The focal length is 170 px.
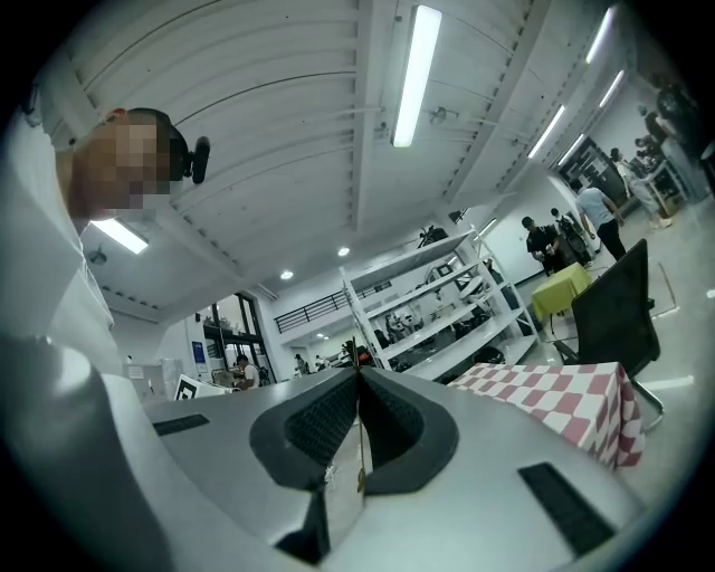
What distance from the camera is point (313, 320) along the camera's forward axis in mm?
5905

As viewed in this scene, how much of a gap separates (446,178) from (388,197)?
3.852 feet

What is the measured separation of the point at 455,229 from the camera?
2.699 m

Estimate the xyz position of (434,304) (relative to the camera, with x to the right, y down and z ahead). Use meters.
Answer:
(2.522, 0.617, 5.319)

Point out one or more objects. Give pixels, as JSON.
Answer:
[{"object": "table", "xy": [559, 390]}]

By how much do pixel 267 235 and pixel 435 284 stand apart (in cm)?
217.0

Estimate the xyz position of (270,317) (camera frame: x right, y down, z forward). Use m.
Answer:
(-3.405, 1.250, 6.117)

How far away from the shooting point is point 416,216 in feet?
9.107

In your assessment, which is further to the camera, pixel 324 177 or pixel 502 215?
pixel 502 215

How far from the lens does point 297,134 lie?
112.8 cm

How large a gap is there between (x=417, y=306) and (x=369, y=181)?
4.670 m

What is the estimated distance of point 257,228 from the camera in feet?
6.104

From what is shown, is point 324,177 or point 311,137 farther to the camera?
point 324,177

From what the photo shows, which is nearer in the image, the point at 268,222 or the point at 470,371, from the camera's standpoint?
the point at 470,371

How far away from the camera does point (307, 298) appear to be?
618.2 centimetres

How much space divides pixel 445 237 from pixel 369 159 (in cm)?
140.1

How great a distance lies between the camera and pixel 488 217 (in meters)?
4.228

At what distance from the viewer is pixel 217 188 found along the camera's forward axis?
117.3 cm
